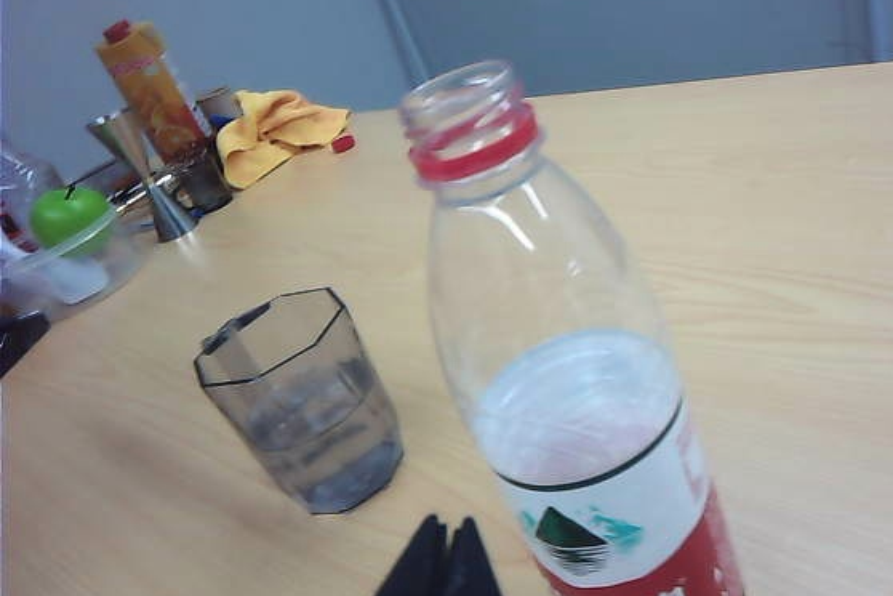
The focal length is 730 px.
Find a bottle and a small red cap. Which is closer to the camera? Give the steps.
Bottle: pixel (546, 316), depth ≈ 17.7 cm
Small red cap: pixel (119, 31), depth ≈ 100.6 cm
Comparison: 17.7 < 100.6
Closer to the camera: bottle
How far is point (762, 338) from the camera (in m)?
0.41
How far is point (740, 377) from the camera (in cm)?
38.8
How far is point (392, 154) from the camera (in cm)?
94.2
